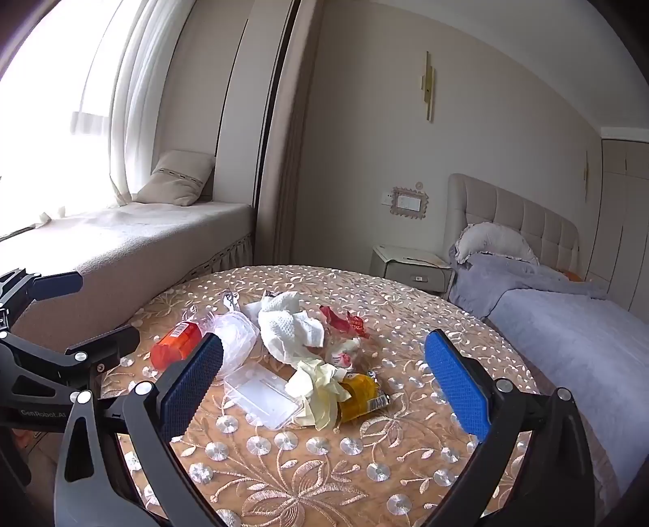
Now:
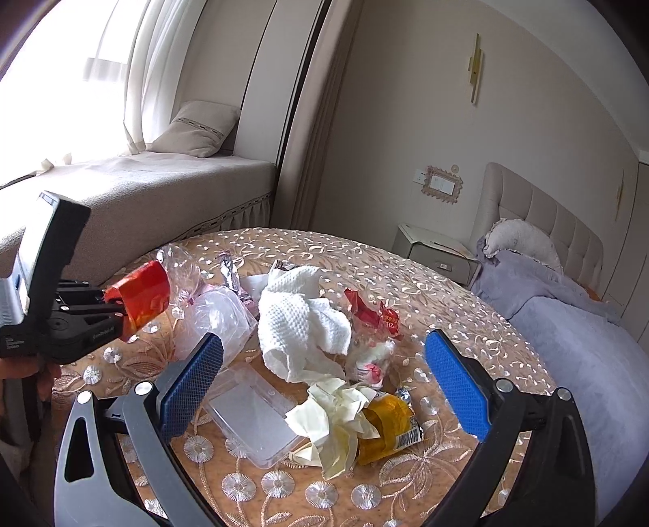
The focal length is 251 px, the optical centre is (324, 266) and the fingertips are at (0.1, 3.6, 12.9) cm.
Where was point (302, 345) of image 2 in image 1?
[291, 340]
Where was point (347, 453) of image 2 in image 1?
[329, 407]
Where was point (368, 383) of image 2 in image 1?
[341, 366]
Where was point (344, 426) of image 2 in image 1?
[325, 389]
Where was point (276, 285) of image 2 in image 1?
[268, 308]
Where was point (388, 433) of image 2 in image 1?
[360, 399]
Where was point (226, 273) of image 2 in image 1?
[228, 305]
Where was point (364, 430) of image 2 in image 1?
[339, 392]
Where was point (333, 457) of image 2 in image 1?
[320, 412]
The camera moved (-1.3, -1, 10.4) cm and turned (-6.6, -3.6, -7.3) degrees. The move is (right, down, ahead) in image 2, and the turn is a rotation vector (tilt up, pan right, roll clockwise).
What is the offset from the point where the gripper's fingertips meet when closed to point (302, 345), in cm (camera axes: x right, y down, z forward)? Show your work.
Same point in image 1: (291, 340)
Lens distortion: small
Corrected for the turn = (291, 340) rotated by (6.6, 3.6, 7.3) degrees = (301, 306)
Parallax in y = 306 − 345 = -39 px
Pixels from centre = 306 − 266 = 40 px
Depth = (focal length × move down − pixels from centre × move ahead) / parallax = (251 × (-1) − 40 × 10.4) / (-39) = (-251 − 416) / (-39) = -667 / (-39) = 17.1 cm
Right of the camera ≈ -1.5 cm
Down from the camera ≈ 5.6 cm
Offset = (right, down, depth) − fingertips = (-1.5, 5.6, 17.1) − (0.1, 3.6, 12.9) = (-1.6, 2.0, 4.2) cm
Between the fingers? no
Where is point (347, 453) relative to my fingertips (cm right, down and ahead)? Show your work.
Same point in image 1: (329, 407)
Lens distortion: too large to triangulate
Estimated depth ≈ 13.7 cm
Right of the camera ≈ 1.6 cm
Down from the camera ≈ 12.9 cm
Offset = (right, down, depth) − fingertips = (1.6, 12.9, 13.7) − (0.1, 3.6, 12.9) = (1.5, 9.3, 0.8) cm
Between the fingers? no
